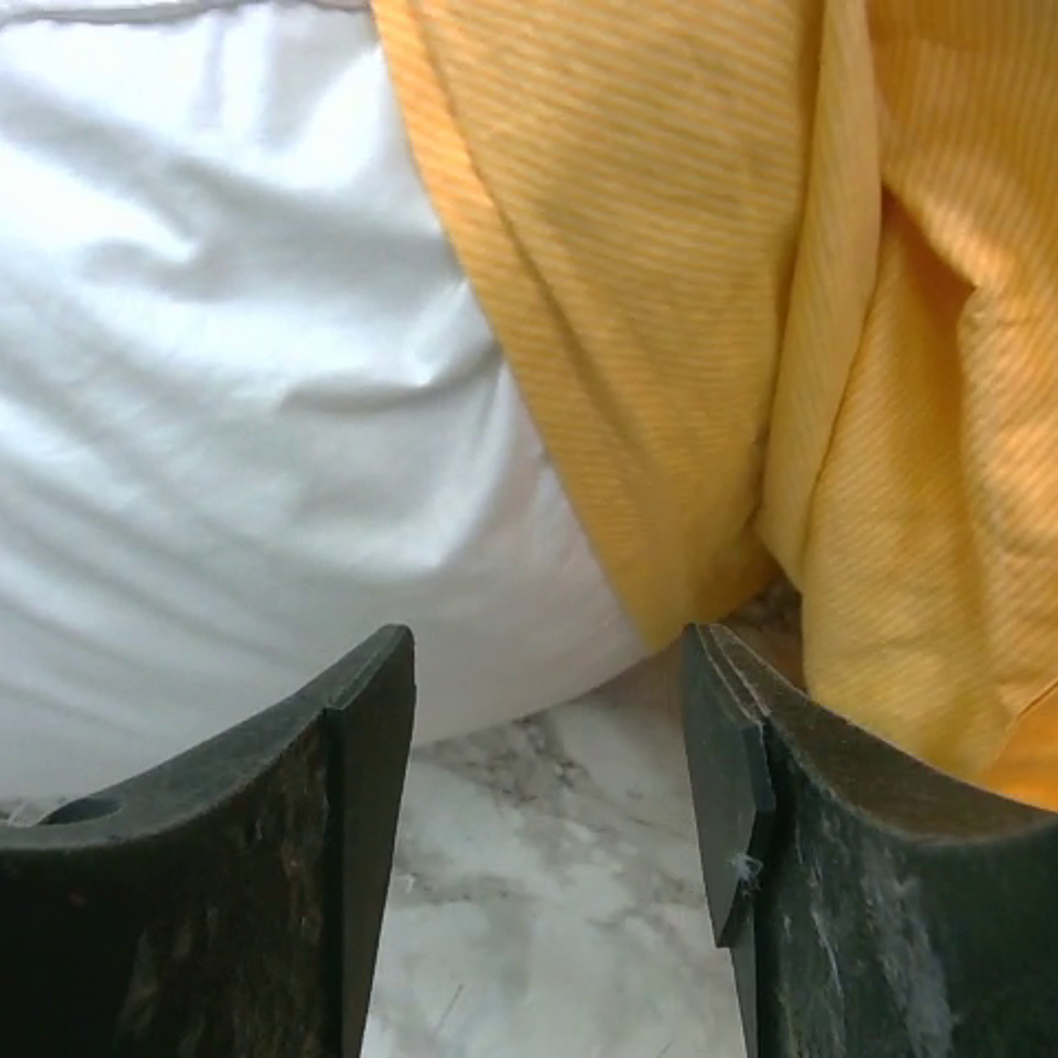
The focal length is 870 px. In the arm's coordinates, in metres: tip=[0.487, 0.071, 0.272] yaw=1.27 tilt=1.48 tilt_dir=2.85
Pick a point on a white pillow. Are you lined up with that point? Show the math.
White pillow: at (208, 435)
Spot straight below the gripper: (596, 921)
Offset right in the picture ≈ -0.068 m
Offset up in the picture ≈ 0.046 m
Picture right, in the arm's axes = (cos(yaw), sin(yaw)) = (cos(1.27), sin(1.27)) = (0.296, 0.955)
Picture up, in the arm's axes = (-sin(yaw), cos(yaw)) = (-0.955, 0.296)
Move = offset right * picture right + offset up * picture up = -0.068 * (0.296, 0.955) + 0.046 * (-0.955, 0.296) = (-0.064, -0.051) m
New position = tip + move = (0.487, 0.071) + (-0.064, -0.051) = (0.423, 0.020) m
Distance to move = sqrt((-0.064)^2 + (-0.051)^2) = 0.082 m
Lined up (within 0.02 m)? 0.082 >= 0.02, so no
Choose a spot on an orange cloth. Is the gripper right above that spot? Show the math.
Orange cloth: at (838, 276)
Spot straight below the gripper: (596, 921)
Offset right in the picture ≈ 0.062 m
Offset up in the picture ≈ 0.079 m
Picture right, in the arm's axes = (cos(yaw), sin(yaw)) = (cos(1.27), sin(1.27)) = (0.296, 0.955)
Picture up, in the arm's axes = (-sin(yaw), cos(yaw)) = (-0.955, 0.296)
Move = offset right * picture right + offset up * picture up = 0.062 * (0.296, 0.955) + 0.079 * (-0.955, 0.296) = (-0.057, 0.083) m
New position = tip + move = (0.487, 0.071) + (-0.057, 0.083) = (0.430, 0.154) m
Distance to move = sqrt((-0.057)^2 + 0.083^2) = 0.101 m
Lined up (within 0.02 m)? 0.101 >= 0.02, so no
